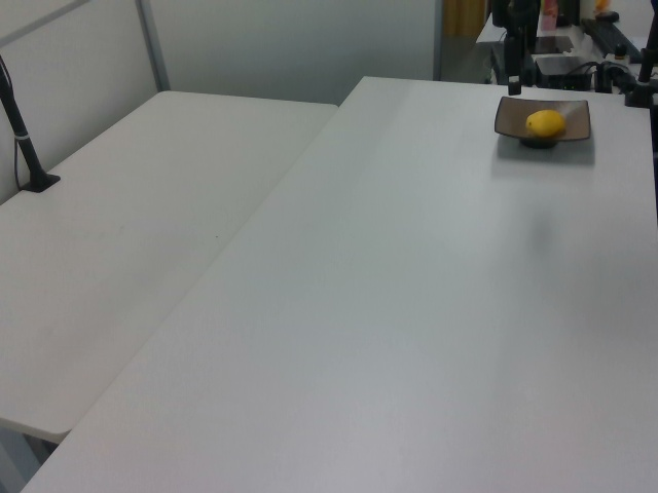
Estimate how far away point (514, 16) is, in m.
1.055
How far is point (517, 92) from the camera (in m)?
1.102
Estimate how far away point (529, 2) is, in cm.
104.6
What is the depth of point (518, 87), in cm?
110.2
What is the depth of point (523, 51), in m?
1.082
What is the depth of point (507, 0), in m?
1.049
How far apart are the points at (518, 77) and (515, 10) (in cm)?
11.1
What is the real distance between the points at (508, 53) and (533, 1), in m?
0.094
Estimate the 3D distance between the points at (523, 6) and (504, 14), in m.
0.033
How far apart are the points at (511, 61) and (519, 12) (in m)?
0.080
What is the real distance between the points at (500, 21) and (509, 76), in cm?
9.4
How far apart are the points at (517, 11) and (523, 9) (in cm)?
1.0
